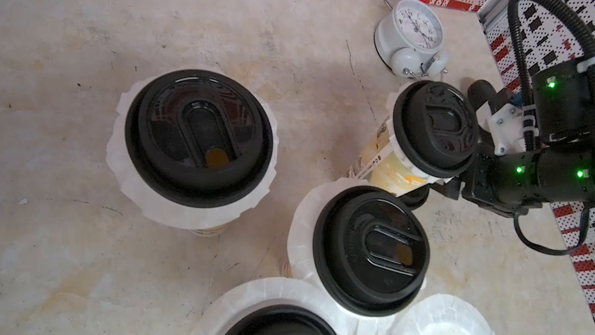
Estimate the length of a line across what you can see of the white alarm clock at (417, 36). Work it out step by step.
Physical size ≈ 12.5 cm
Opposite edges: (375, 47), (442, 31)
Size in the image = √((442 − 375)² + (47 − 31)²) = 69 px
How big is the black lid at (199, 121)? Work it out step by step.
Physical size ≈ 8.2 cm
Opposite edges: (199, 70), (199, 207)
Size in the image = 207 − 70 = 137 px
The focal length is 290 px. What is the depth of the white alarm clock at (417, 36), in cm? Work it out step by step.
Distance from the camera = focal length × physical size ÷ size in the image = 290 × 12.5 ÷ 69 = 52.5 cm
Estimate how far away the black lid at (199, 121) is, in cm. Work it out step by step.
Distance from the camera = focal length × physical size ÷ size in the image = 290 × 8.2 ÷ 137 = 17.4 cm
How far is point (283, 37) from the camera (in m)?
0.460
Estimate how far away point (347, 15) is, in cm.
52.1
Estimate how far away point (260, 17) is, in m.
0.454
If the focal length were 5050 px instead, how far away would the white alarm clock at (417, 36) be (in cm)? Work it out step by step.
Distance from the camera = focal length × physical size ÷ size in the image = 5050 × 12.5 ÷ 69 = 914.9 cm
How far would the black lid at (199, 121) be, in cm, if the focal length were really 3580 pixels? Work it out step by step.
Distance from the camera = focal length × physical size ÷ size in the image = 3580 × 8.2 ÷ 137 = 214.3 cm
